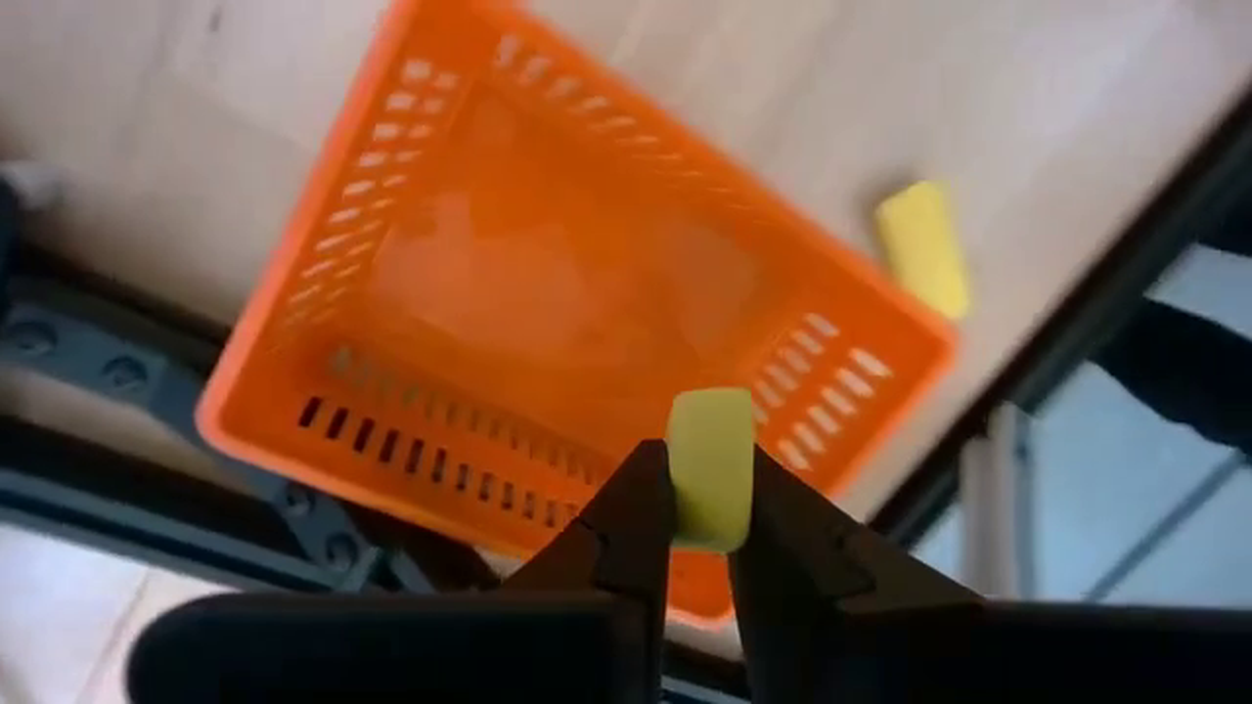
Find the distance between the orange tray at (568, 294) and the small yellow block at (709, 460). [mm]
127 mm
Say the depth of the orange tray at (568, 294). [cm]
20.4 cm
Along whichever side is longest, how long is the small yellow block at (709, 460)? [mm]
22 mm
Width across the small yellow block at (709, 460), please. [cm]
1.1 cm
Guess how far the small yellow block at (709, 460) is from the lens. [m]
0.086 m
